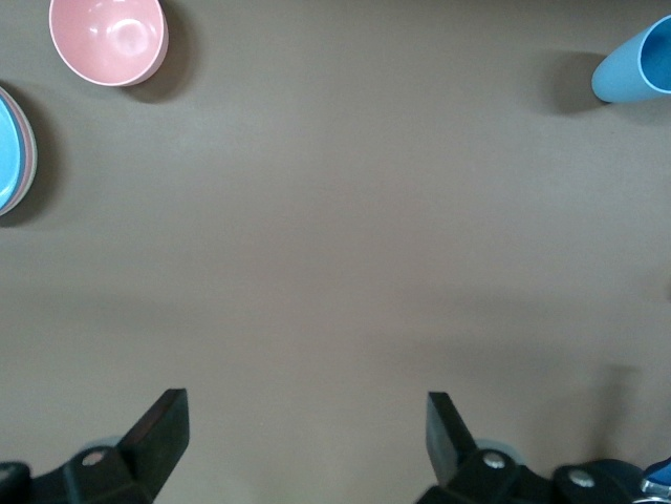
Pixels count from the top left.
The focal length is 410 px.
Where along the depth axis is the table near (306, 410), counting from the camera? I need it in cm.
Looks like 59.9 centimeters.
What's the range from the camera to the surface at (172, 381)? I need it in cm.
I'd say 59.9 centimeters.
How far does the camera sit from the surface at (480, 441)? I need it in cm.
The surface at (480, 441) sits about 59.9 centimeters away.
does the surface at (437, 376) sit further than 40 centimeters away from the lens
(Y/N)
Y
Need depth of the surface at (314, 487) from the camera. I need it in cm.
It's about 62.0 centimeters away.
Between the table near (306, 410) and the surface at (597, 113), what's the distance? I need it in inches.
Around 22.4 inches.
